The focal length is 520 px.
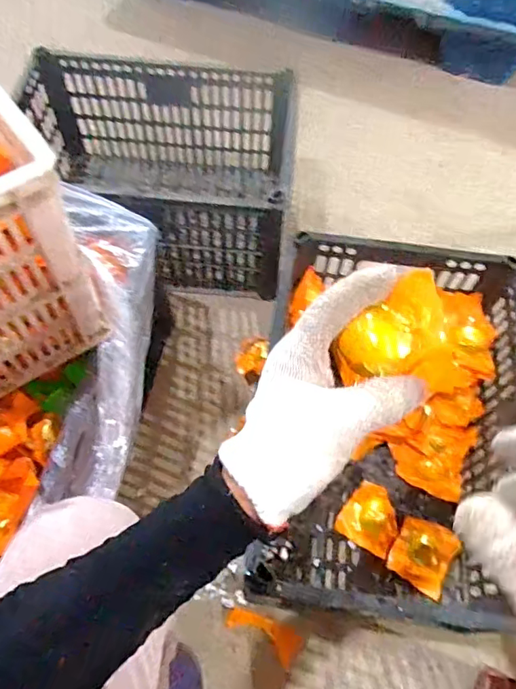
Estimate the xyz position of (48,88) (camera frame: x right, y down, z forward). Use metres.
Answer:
(-0.363, -0.443, 0.900)

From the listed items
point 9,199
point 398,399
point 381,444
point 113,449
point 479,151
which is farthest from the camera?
point 479,151

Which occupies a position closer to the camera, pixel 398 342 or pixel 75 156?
pixel 398 342

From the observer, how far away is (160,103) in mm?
929

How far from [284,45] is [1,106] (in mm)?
900

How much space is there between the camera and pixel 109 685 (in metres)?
0.336

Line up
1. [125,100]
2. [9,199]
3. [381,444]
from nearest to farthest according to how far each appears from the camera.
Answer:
[9,199] → [381,444] → [125,100]

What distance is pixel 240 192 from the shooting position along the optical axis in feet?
3.418

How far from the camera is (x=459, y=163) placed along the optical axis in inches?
43.33

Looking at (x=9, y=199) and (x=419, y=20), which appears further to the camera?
(x=419, y=20)

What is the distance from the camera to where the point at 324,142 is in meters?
1.066

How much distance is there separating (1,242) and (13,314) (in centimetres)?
9.0

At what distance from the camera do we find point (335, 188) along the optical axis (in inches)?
41.54

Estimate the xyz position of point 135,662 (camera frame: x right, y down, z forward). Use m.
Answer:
(-0.084, 0.217, 0.355)

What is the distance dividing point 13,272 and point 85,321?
13.4 cm

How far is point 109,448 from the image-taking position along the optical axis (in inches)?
22.53

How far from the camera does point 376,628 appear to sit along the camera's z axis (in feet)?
2.221

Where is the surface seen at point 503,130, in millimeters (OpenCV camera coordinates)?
(540, -469, 1141)

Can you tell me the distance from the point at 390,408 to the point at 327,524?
495 mm

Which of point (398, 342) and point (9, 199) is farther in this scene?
point (9, 199)

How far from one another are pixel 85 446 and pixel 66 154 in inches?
25.35

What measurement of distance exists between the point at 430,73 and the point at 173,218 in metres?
0.795

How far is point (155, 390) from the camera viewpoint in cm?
83.8
